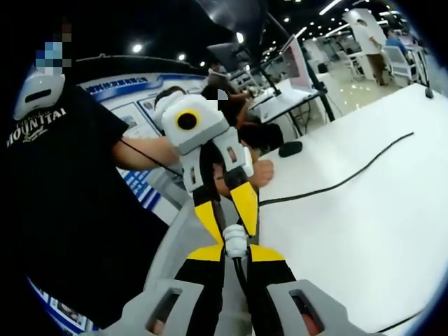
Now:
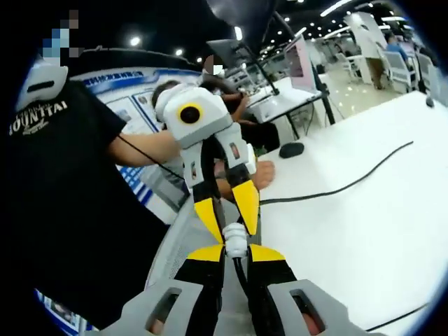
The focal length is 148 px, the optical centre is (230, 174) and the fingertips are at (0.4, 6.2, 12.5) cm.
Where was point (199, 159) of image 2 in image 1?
[198, 164]
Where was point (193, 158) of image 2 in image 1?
[192, 163]
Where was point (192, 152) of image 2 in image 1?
[190, 158]
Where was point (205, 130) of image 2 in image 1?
[202, 135]
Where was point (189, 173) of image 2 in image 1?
[188, 178]
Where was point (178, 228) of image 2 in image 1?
[178, 228]
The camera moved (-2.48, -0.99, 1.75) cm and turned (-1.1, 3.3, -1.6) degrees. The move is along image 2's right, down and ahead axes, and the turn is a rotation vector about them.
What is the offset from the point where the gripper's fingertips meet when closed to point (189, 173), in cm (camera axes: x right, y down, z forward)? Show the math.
Same point in image 1: (188, 178)
Lens distortion: too large to triangulate
Depth by eye ≈ 16.6 cm
Right of the camera ≈ -4.8 cm
Down from the camera ≈ -0.1 cm
Offset = (right, down, depth) - fingertips = (-4.8, -0.1, 16.6) - (0.4, 6.2, 12.5) = (-5.2, -6.3, 4.1) cm
Is that point where the fingertips would close? no
